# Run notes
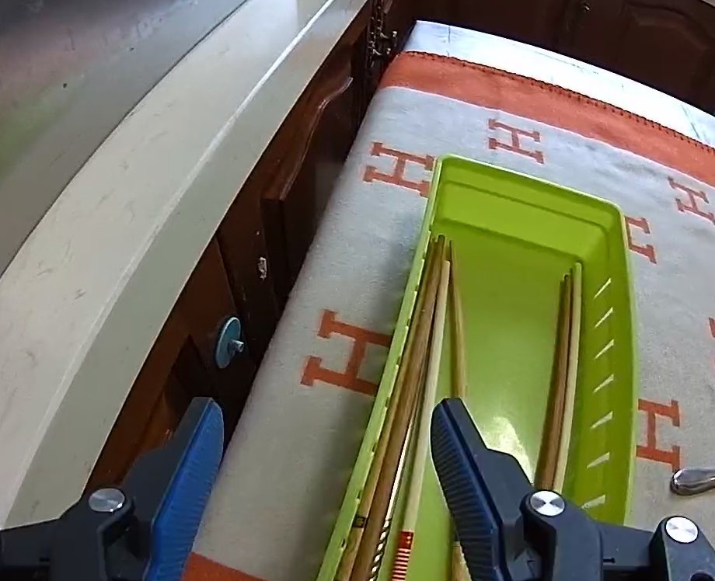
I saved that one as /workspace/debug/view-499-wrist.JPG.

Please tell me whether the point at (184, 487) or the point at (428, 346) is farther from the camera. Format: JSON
{"value": "point at (428, 346)"}

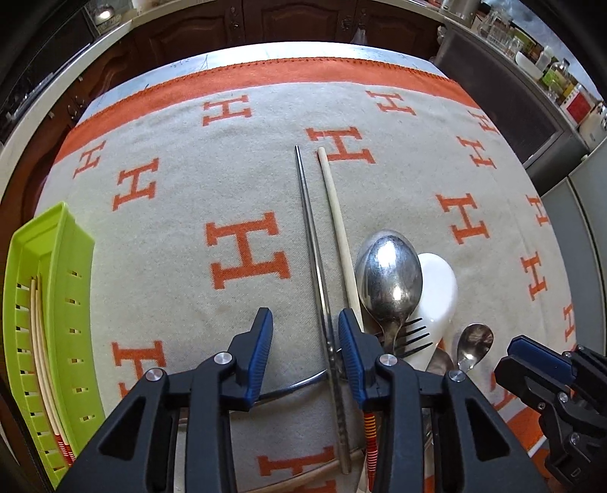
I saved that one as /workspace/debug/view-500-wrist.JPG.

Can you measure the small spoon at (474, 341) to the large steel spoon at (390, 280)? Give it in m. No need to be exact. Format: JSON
{"value_m": 0.07}

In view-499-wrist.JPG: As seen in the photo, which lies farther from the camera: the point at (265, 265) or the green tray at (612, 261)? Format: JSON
{"value": "point at (265, 265)"}

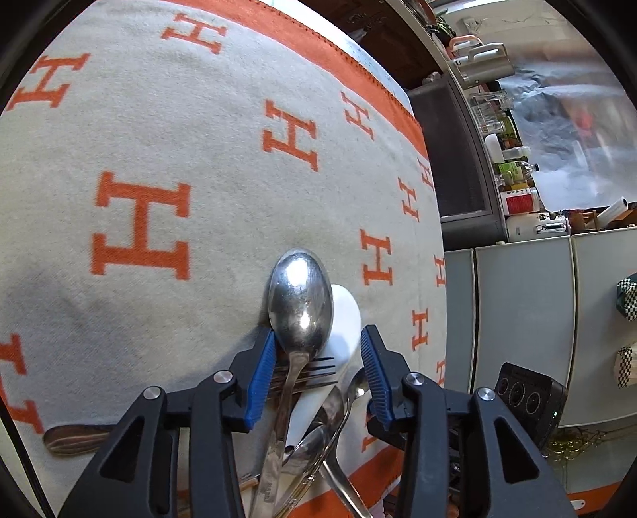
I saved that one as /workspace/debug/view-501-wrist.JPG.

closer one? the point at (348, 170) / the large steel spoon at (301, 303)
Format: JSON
{"value": "large steel spoon at (301, 303)"}

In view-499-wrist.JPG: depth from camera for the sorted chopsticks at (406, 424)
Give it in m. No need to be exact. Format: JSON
{"value_m": 0.21}

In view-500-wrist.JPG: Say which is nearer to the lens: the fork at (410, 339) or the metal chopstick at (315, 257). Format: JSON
{"value": "fork"}

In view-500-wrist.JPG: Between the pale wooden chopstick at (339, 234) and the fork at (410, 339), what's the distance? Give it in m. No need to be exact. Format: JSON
{"value_m": 0.08}

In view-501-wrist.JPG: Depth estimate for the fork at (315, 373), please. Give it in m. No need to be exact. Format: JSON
{"value_m": 0.12}

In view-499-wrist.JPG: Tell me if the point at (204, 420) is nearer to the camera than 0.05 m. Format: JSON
{"value": false}

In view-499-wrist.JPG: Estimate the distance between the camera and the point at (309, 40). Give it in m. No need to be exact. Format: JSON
{"value_m": 0.26}

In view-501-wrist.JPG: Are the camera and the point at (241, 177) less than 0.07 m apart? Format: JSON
{"value": false}

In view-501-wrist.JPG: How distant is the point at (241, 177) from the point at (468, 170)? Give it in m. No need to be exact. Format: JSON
{"value_m": 0.75}

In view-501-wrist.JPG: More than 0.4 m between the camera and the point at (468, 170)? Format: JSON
{"value": true}

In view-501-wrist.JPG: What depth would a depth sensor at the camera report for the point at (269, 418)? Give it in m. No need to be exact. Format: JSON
{"value_m": 0.12}

